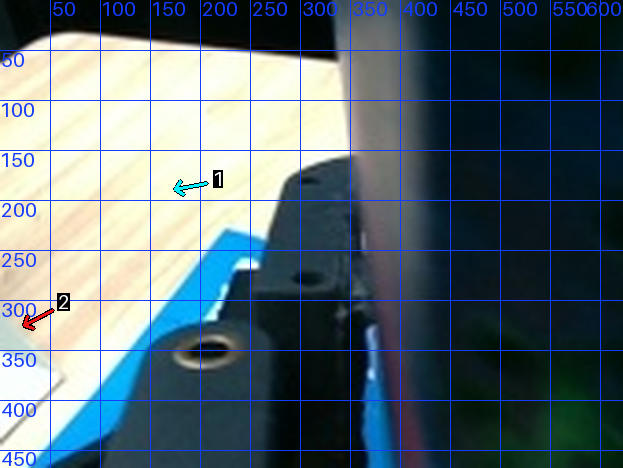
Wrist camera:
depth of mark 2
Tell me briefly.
Somewhere near 360 mm.
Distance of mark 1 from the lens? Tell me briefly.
Roughly 428 mm.
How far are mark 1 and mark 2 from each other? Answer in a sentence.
My estimate is 107 mm.
